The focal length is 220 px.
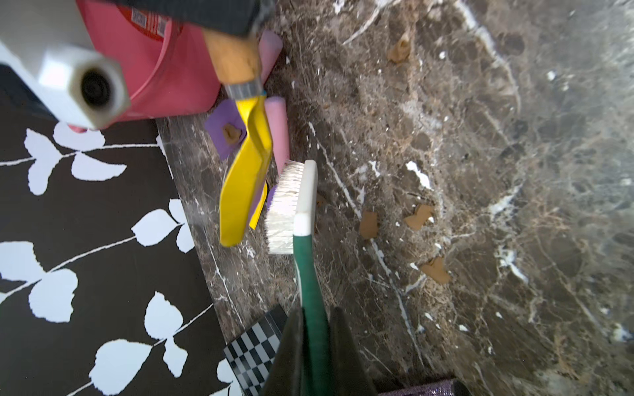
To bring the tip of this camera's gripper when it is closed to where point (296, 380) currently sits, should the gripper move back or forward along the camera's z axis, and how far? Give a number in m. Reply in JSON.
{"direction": "back", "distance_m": 0.034}

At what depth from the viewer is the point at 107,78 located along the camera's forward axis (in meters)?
0.125

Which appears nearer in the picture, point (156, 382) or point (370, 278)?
point (370, 278)

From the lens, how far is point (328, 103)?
0.841 ft

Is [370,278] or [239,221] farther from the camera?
[370,278]

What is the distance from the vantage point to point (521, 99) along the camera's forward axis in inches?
6.36

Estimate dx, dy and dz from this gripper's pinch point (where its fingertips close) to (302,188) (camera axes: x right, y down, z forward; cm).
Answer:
(-0.6, -5.3, 4.7)

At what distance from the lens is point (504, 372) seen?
20.8cm

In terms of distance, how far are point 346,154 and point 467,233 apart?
0.450ft

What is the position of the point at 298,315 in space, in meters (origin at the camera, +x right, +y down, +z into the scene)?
(-0.005, 0.045, 0.086)

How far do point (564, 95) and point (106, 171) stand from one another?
2.385 ft

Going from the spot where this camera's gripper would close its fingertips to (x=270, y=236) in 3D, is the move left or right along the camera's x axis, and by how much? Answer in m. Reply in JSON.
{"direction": "left", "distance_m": 0.024}

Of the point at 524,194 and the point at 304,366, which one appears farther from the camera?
the point at 524,194

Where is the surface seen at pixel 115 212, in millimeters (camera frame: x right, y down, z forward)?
(-444, 42, 503)

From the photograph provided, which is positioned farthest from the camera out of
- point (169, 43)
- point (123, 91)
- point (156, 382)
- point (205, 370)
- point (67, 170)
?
point (205, 370)

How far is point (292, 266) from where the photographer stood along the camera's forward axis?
1.179 feet

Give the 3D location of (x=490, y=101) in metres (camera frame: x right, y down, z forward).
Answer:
(0.138, -0.065, 0.172)

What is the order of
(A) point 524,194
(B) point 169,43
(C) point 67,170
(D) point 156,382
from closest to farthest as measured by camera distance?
(A) point 524,194 < (B) point 169,43 < (C) point 67,170 < (D) point 156,382

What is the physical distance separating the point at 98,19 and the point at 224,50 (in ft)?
0.801

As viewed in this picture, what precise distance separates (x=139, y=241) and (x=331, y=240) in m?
0.493

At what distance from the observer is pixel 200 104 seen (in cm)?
37.0

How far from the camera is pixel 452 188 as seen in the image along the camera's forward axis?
200mm

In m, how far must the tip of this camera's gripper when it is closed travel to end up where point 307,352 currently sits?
0.019

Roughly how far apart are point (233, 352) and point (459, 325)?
0.482 meters

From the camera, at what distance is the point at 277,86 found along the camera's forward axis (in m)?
0.296

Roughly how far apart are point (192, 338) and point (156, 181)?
15.39 inches

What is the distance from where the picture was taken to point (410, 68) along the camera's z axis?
0.654 feet
